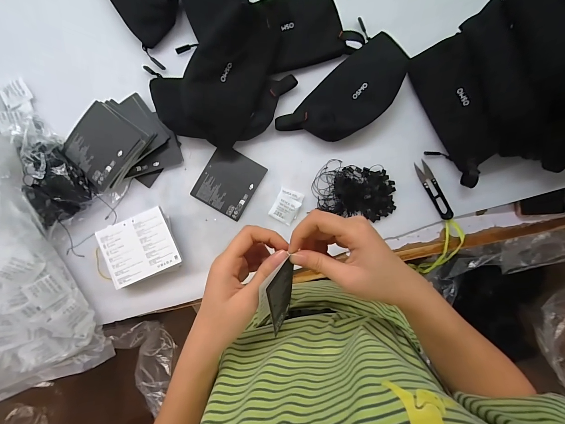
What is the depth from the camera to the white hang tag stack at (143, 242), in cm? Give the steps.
Edges: (105, 261), (171, 233)
True span across the line of sight ≈ 11.0 cm
Apparent span = √((171 − 105)² + (261 − 233)²) = 72 px
Focal length ≈ 250 px
Distance from the camera = focal length × true span ÷ apparent span = 250 × 11.0 ÷ 72 = 38.2 cm
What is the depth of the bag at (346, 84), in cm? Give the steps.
Edges: (279, 130), (390, 36)
True span across the line of sight ≈ 22.7 cm
Apparent span = √((390 − 279)² + (130 − 36)²) = 145 px
Distance from the camera = focal length × true span ÷ apparent span = 250 × 22.7 ÷ 145 = 39.1 cm
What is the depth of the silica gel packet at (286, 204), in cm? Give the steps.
Edges: (295, 191), (279, 221)
True span across the line of sight ≈ 5.4 cm
Apparent span = √((295 − 279)² + (221 − 191)²) = 34 px
Distance from the camera = focal length × true span ÷ apparent span = 250 × 5.4 ÷ 34 = 39.7 cm
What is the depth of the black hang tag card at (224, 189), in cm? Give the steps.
Edges: (243, 154), (212, 208)
True span across the line of sight ≈ 9.9 cm
Apparent span = √((243 − 212)² + (208 − 154)²) = 62 px
Distance from the camera = focal length × true span ÷ apparent span = 250 × 9.9 ÷ 62 = 39.9 cm
